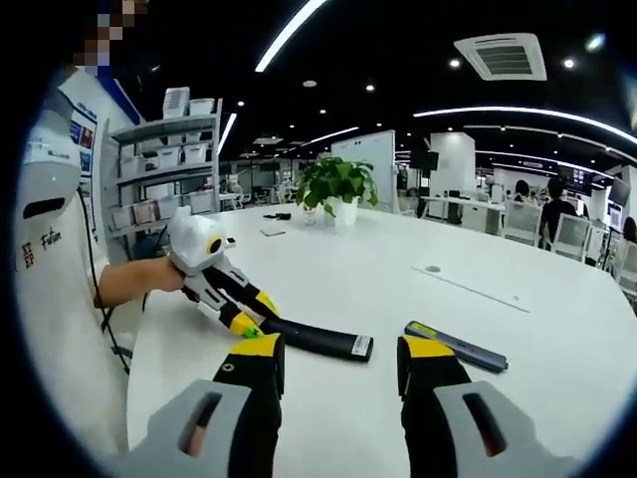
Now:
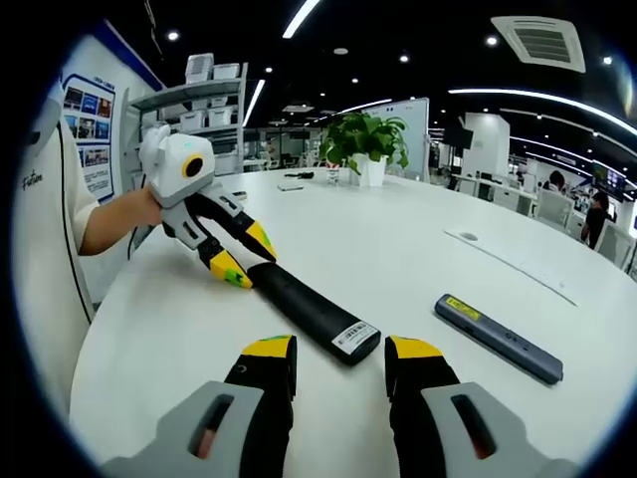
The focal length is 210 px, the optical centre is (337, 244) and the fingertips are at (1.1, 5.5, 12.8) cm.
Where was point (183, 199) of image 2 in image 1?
[202, 270]
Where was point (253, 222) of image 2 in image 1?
[259, 291]
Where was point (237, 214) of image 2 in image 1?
[246, 285]
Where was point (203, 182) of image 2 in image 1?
[218, 257]
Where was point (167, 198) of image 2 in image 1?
[192, 268]
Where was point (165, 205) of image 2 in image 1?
[189, 274]
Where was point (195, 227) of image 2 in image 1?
[216, 293]
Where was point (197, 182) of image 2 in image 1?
[214, 257]
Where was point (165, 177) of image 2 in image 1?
[193, 252]
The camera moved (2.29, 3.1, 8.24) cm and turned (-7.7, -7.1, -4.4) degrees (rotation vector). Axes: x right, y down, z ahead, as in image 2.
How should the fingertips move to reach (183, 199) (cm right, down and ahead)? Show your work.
Match in image 1: (202, 270)
Lens distortion: too large to triangulate
Depth ≈ 18.4 cm
Right of the camera ≈ -17.1 cm
Down from the camera ≈ -5.0 cm
From the fingertips = (right, down, depth) − fingertips = (-17.1, -5.0, 18.4) − (1.1, 5.5, 12.8) = (-18.2, -10.5, 5.6) cm
Between the fingers? no
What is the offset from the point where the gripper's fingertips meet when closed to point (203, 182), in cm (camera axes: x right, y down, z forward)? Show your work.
Match in image 1: (218, 257)
Lens distortion: too large to triangulate
Depth ≈ 19.3 cm
Right of the camera ≈ -15.0 cm
Down from the camera ≈ -6.9 cm
From the fingertips = (right, down, depth) − fingertips = (-15.0, -6.9, 19.3) − (1.1, 5.5, 12.8) = (-16.1, -12.4, 6.5) cm
Between the fingers? no
